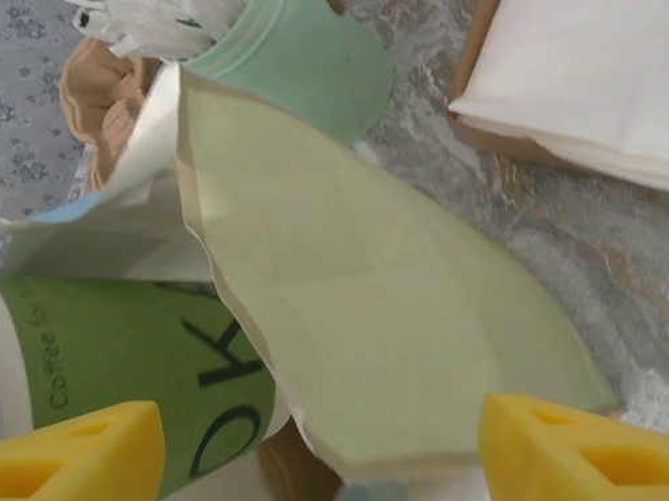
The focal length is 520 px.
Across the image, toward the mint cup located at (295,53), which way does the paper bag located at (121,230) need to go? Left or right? right
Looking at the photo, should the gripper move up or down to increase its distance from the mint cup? down
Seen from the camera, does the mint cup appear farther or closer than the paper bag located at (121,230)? farther
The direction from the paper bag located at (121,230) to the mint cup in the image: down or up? up
